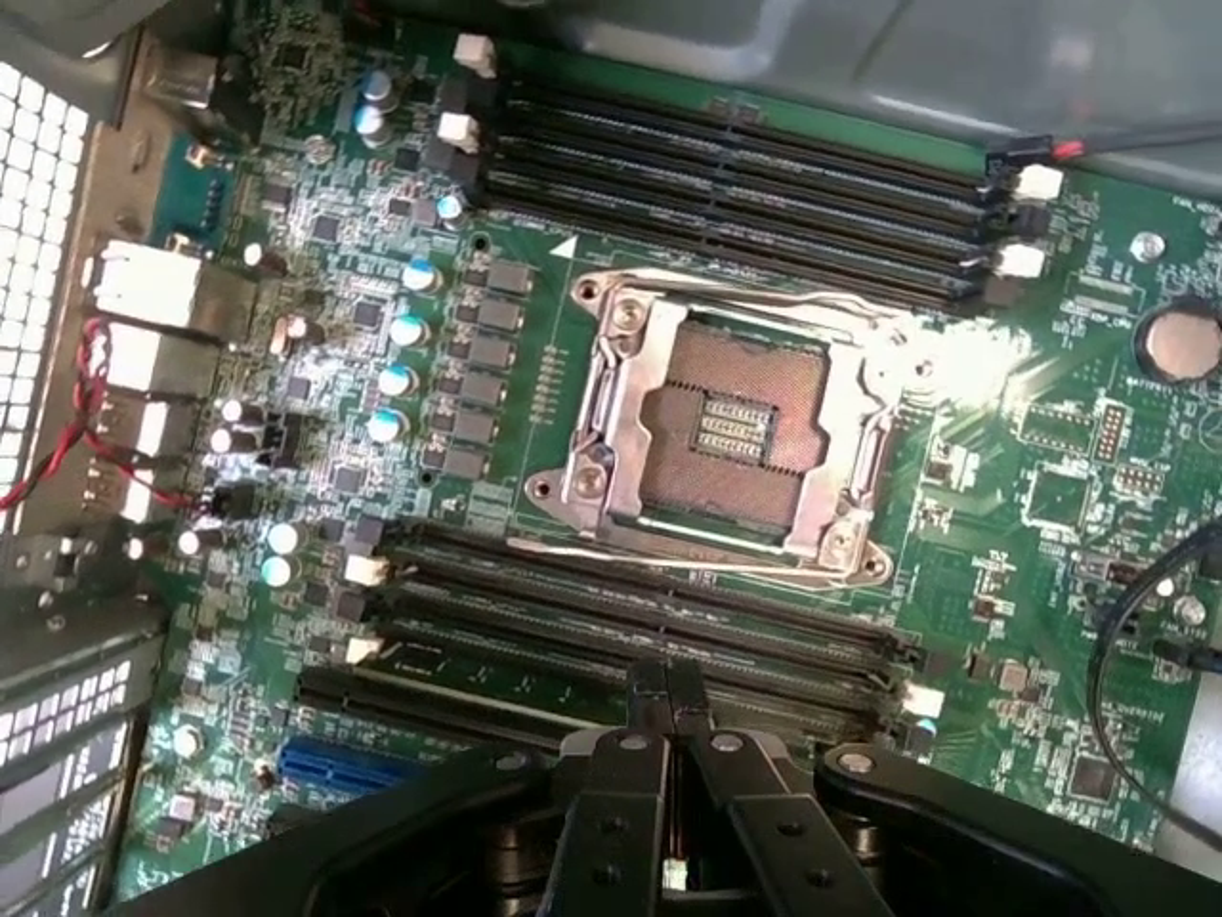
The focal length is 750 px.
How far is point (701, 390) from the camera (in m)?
0.204
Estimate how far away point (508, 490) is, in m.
0.208
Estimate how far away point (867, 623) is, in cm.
20.4
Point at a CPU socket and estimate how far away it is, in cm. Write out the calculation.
Location: (732, 434)
Endpoints: (583, 402), (887, 444)
Apparent size = √((887 - 583)² + (444 - 402)²) = 307 px
Physical size ≈ 8.2 cm
Depth = focal length × physical size / apparent size = 750 × 8.2 / 307 = 20.0 cm
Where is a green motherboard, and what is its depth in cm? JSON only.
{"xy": [1054, 467], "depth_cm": 20.4}
